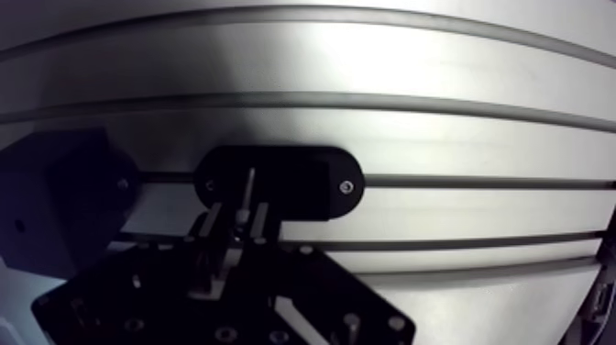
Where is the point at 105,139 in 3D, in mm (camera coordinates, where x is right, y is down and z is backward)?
(-131, -28, -204)

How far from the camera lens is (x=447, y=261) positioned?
24.4 cm

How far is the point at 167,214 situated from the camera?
230mm

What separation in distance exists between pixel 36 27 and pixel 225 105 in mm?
154

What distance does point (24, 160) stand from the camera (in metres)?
0.157

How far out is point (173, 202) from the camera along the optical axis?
0.226 metres

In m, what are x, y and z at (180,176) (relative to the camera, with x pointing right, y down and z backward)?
(-0.082, -0.004, -0.223)

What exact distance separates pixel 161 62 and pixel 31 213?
11.7 centimetres

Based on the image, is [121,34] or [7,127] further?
[7,127]

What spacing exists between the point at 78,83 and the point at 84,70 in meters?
0.011

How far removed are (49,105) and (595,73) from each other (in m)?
0.390

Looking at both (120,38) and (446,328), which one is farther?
(446,328)

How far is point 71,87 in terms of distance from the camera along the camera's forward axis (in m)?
0.191

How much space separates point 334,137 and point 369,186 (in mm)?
40

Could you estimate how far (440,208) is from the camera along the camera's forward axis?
0.225 meters

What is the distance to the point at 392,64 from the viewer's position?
0.186 metres

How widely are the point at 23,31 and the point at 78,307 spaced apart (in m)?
0.209

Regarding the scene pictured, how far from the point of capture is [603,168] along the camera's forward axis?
20.8 centimetres

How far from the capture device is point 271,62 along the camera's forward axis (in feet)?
0.614

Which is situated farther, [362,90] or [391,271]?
[391,271]

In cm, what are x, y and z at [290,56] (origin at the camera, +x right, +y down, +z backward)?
(-0.8, -6.9, -18.6)
